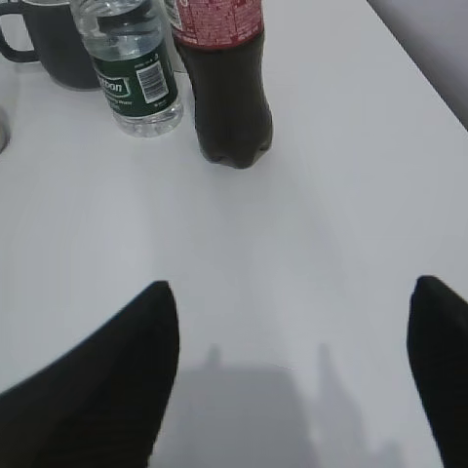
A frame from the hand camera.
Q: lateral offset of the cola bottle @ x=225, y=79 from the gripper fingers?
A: 1.6 inches to the left
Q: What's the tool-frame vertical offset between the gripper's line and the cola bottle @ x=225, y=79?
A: 1.0 inches up
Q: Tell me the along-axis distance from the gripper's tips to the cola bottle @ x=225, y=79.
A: approximately 8.5 inches
